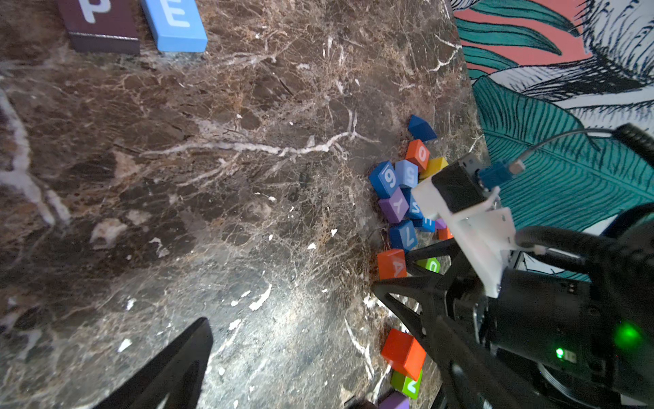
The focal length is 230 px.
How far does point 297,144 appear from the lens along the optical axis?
0.20 m

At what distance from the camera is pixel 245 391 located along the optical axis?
0.16m

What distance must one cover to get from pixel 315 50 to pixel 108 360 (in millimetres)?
265

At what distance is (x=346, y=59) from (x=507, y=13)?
42.9cm

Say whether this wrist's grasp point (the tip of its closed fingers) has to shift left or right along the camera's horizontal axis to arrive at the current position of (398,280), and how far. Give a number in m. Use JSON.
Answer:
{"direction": "right", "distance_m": 0.065}

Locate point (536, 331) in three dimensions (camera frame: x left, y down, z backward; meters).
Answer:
(-0.127, 0.073, -0.134)

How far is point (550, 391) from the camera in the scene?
0.17m

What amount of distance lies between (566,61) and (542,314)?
1.696 feet

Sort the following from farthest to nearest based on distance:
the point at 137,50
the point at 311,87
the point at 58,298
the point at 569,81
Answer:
the point at 569,81, the point at 311,87, the point at 137,50, the point at 58,298

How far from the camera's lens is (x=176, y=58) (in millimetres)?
154

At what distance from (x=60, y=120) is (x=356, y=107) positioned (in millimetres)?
230

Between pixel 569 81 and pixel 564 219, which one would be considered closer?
pixel 569 81

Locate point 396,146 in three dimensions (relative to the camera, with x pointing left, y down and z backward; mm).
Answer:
(-97, -63, -295)

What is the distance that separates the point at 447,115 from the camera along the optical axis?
392mm

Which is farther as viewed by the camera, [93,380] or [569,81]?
[569,81]

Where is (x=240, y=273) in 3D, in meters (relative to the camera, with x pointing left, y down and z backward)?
(0.058, 0.050, -0.165)

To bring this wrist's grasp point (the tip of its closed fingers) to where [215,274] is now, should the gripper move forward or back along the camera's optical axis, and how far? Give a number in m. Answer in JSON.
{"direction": "forward", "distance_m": 0.060}

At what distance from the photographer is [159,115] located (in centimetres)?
14.5

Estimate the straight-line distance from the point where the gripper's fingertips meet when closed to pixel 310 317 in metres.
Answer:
0.11

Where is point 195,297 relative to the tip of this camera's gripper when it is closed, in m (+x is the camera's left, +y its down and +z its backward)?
(0.081, 0.009, -0.052)

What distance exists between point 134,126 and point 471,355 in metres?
0.19

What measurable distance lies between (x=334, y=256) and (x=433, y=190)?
104mm

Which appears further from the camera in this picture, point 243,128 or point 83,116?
point 243,128

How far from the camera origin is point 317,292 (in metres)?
0.20

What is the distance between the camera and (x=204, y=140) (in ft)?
0.52

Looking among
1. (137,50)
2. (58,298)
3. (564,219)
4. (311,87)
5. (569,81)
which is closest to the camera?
(58,298)

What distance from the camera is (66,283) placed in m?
0.12
